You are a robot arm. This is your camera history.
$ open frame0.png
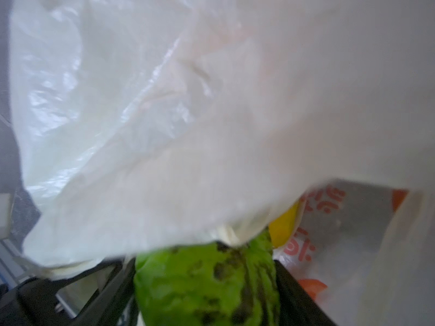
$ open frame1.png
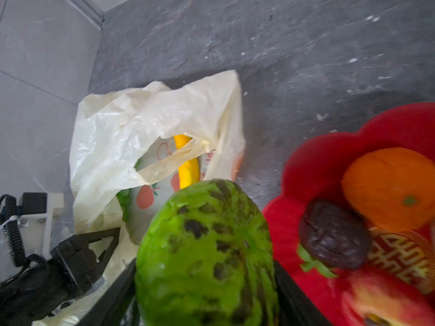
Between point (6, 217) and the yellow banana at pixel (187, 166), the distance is 23.0 centimeters.
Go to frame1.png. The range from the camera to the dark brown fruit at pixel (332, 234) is 17.2 centimeters.
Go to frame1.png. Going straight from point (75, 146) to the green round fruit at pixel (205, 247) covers 28.9 centimeters.
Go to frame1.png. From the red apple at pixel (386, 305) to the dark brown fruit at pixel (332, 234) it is 5.2 centimeters.
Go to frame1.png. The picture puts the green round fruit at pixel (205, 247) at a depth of 6.4 centimeters.
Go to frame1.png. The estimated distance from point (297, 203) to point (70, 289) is 29.1 centimeters.
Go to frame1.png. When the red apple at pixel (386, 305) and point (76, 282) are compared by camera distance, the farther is point (76, 282).
